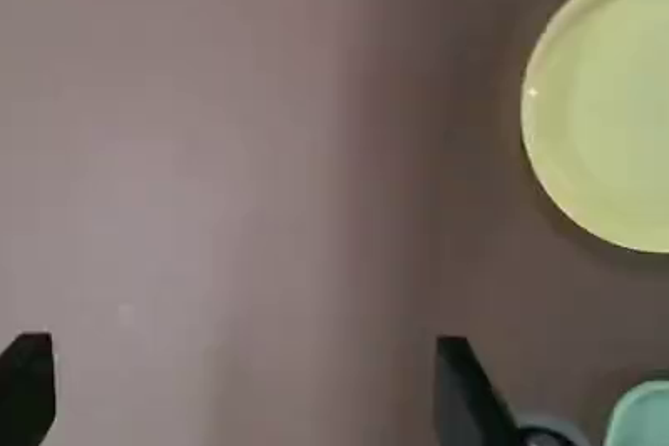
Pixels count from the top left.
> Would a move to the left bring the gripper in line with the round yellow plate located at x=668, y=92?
no
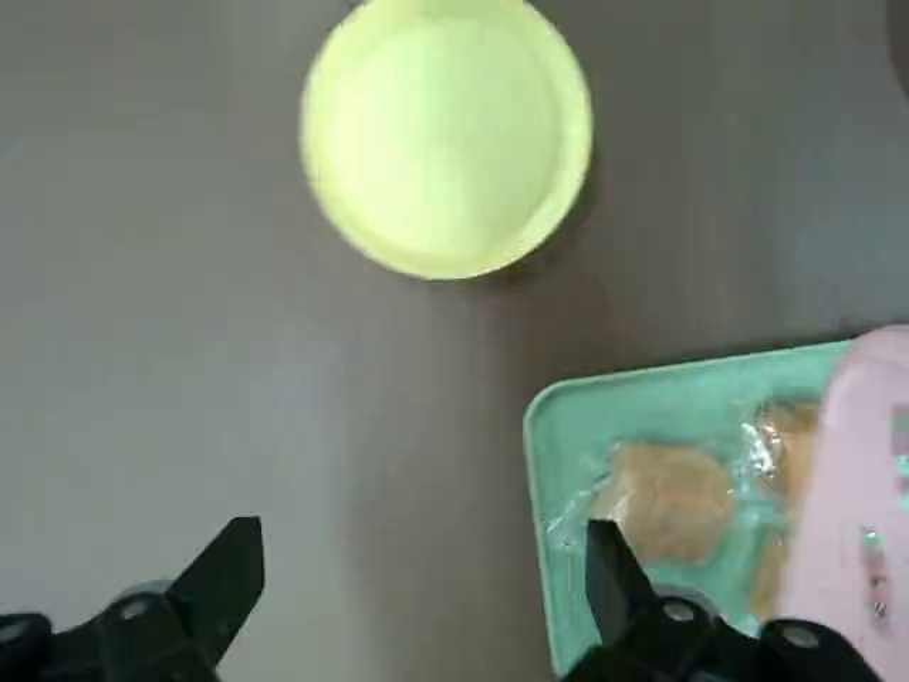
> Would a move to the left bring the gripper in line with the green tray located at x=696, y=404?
no
